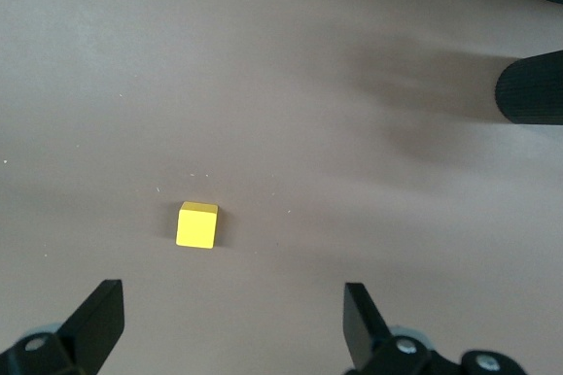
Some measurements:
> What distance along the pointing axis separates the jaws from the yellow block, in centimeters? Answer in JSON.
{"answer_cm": 32.8}
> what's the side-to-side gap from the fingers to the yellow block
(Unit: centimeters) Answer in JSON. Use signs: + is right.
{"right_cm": -7.1}
